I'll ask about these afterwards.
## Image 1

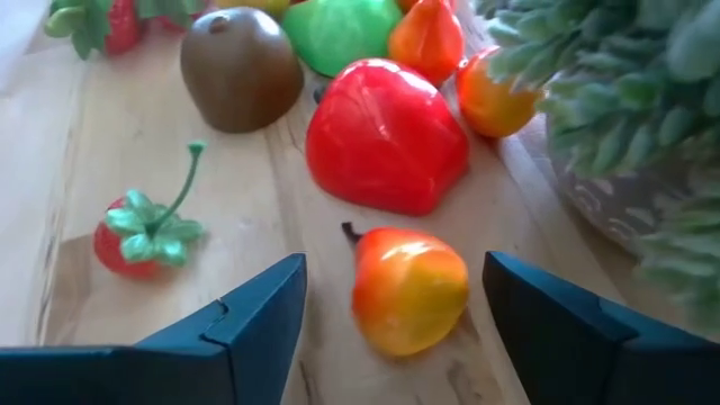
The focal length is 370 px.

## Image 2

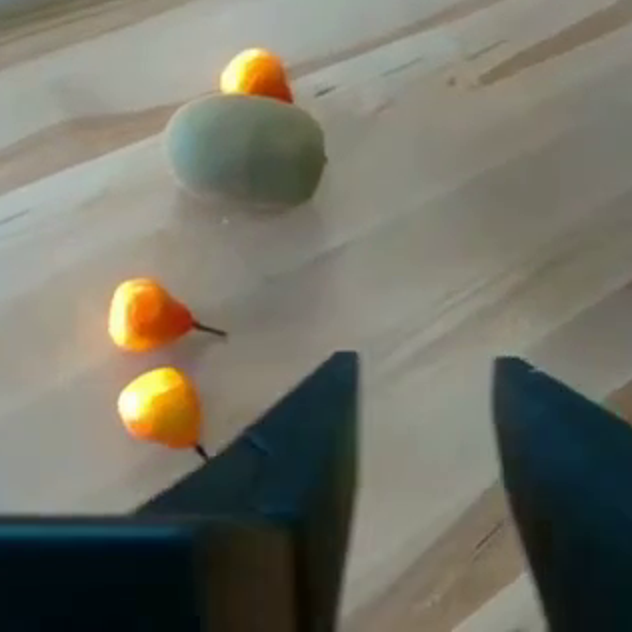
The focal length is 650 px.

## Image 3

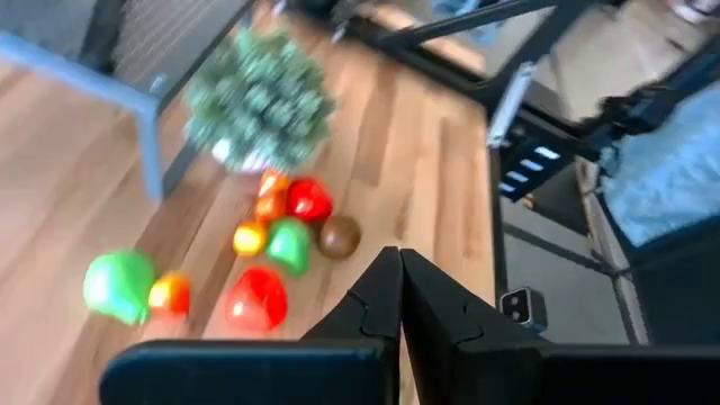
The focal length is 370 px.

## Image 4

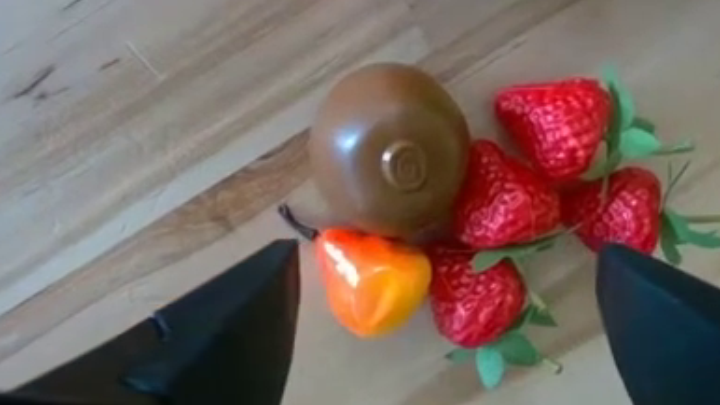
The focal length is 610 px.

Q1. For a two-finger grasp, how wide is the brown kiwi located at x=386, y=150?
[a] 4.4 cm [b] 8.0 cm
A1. [a]

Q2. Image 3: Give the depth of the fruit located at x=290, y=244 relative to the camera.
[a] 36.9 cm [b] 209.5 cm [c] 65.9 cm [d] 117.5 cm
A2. [a]

